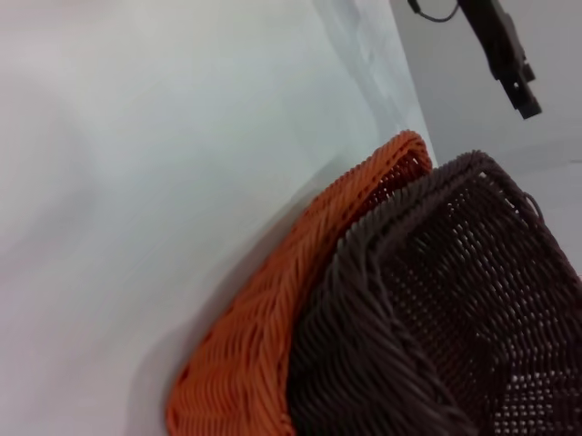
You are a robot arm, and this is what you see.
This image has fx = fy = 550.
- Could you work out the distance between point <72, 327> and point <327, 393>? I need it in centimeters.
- 11.9 cm
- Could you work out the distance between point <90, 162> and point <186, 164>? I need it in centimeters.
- 6.8 cm
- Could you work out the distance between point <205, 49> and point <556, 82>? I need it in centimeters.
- 54.4 cm
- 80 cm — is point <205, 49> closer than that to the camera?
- yes
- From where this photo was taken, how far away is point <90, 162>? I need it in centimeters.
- 27.3 cm
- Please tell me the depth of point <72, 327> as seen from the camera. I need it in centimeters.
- 25.2 cm
